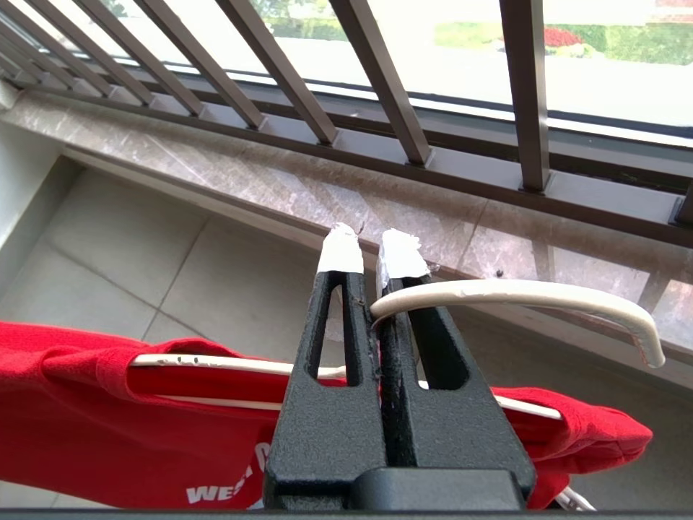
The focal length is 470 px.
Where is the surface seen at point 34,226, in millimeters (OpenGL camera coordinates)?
(-960, 103, -1394)

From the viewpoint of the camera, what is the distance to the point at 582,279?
1.621 ft

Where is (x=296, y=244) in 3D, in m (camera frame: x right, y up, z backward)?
(-0.093, 0.029, -0.855)

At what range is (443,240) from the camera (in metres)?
0.57

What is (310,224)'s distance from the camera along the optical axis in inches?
26.81

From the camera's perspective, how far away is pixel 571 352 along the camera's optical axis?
63.9 centimetres

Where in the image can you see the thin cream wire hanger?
[514,292]

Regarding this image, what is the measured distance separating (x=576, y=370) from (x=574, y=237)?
213mm

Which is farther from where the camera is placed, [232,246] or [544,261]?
[232,246]

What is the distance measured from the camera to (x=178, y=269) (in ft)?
3.23

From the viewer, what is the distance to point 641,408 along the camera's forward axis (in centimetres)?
58.9

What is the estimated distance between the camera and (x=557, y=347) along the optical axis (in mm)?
650

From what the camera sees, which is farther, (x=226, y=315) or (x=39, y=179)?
(x=39, y=179)

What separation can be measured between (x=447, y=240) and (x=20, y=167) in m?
1.35

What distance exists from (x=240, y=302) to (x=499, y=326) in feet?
1.53

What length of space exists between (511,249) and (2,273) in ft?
4.82

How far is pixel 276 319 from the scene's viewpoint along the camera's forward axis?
835 mm

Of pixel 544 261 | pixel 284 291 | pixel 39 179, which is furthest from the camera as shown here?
pixel 39 179
